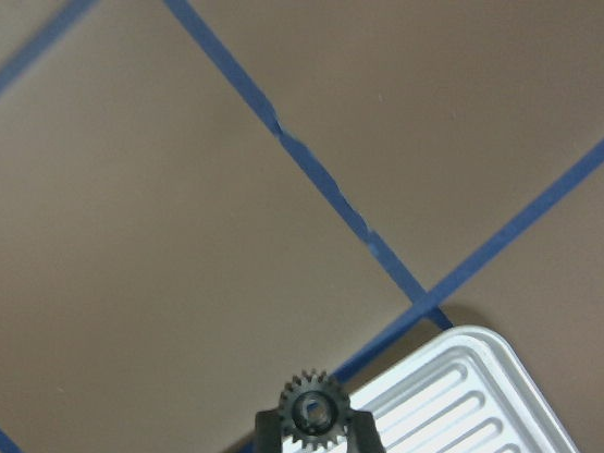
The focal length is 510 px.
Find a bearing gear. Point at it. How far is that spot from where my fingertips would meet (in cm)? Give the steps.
Where the fingertips would meet: pixel (313, 443), depth ≈ 16.0 cm
Bearing gear: pixel (313, 402), depth ≈ 15.7 cm
Ahead = object depth − fingertip depth = 15.7 − 16.0 = -0.3 cm
Right of the fingertips ≈ 0.0 cm
Down from the fingertips ≈ -1.4 cm
Distance = √(ahead² + right² + down²) = √((-0.3)² + 0.0² + (-1.4)²) = 1.4 cm
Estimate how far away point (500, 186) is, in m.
0.280
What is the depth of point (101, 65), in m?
0.269
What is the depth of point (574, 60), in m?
0.271
